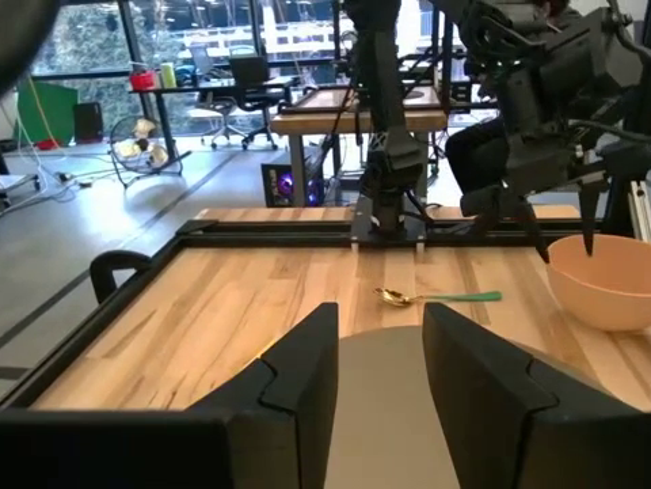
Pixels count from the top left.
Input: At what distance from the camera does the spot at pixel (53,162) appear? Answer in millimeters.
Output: around 4608 mm
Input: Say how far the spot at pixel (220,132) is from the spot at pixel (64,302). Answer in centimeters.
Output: around 292.7 cm
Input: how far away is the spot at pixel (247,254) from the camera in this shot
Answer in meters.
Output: around 0.756 m
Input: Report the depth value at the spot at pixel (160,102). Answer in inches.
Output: around 175.1 in
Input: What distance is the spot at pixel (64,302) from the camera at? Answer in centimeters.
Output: around 232.4 cm
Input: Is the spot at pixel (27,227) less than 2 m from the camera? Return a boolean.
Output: false
